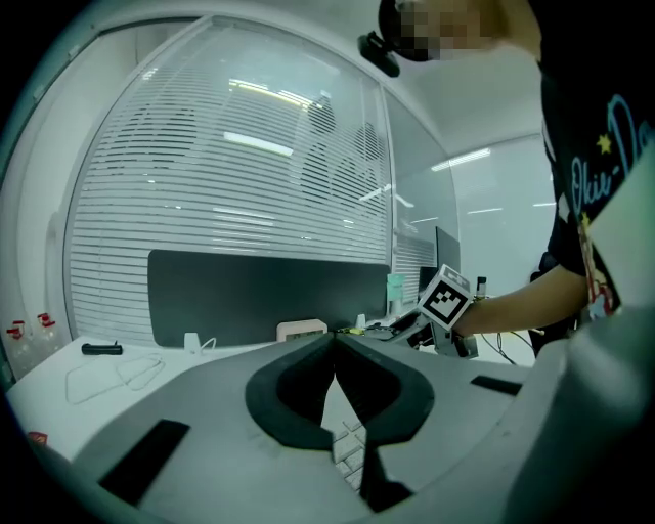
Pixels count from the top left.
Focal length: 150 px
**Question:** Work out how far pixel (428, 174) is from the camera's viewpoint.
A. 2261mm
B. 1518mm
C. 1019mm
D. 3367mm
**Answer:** C

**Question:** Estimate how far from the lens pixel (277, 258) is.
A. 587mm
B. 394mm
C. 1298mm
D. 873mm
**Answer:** B

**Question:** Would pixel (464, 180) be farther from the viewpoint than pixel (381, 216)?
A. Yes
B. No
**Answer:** A

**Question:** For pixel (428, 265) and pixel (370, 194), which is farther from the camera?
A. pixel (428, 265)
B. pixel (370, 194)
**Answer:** A

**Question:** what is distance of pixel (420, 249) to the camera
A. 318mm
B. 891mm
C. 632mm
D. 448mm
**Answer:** B

